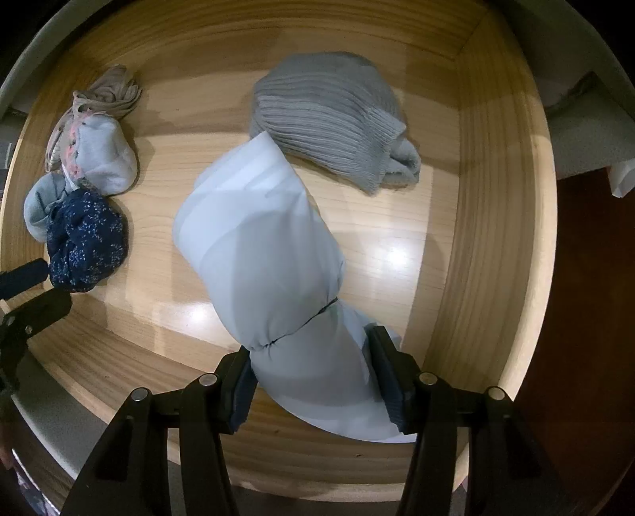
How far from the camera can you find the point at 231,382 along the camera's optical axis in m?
0.070

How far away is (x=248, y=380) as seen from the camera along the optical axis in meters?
0.080

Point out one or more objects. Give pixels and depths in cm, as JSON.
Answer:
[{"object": "pale blue-white roll", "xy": [258, 246], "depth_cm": 8.1}]

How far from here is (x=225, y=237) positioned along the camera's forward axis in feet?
0.271

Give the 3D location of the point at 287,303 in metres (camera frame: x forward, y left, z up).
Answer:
(0.081, 0.008, -0.011)

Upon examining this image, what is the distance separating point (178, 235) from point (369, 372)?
0.309ft

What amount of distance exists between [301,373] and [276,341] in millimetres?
15

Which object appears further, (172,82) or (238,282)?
(172,82)

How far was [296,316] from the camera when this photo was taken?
8.2 cm

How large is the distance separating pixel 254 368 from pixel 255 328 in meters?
0.017

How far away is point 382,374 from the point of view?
0.274 ft

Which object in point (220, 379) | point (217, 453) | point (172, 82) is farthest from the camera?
point (172, 82)

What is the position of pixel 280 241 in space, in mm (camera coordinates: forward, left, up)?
(82, 10, 10)

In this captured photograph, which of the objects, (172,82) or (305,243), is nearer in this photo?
(305,243)

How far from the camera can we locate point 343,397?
0.272 ft

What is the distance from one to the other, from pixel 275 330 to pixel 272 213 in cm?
4.1

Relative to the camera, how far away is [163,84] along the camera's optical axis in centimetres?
14.0

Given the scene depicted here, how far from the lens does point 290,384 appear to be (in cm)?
8.1
